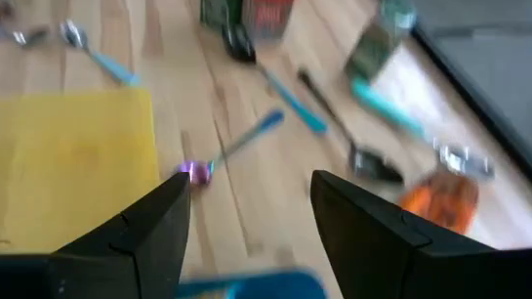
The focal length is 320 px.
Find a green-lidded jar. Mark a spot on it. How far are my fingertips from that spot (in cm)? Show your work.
Where the fingertips would meet: at (258, 189), depth ≈ 10.9 cm
Green-lidded jar: at (390, 25), depth ≈ 37.0 cm
Ahead = object depth - fingertip depth = 37.0 - 10.9 = 26.1 cm
Right of the fingertips ≈ 18.1 cm
Down from the fingertips ≈ -14.7 cm
Distance = √(ahead² + right² + down²) = √(26.1² + 18.1² + (-14.7)²) = 35.0 cm
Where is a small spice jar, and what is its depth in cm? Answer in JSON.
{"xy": [442, 198], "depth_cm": 32.9}
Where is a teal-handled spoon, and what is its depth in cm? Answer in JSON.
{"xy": [200, 169], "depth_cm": 33.7}
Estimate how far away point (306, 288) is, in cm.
24.6
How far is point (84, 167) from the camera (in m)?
0.338
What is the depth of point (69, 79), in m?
0.403
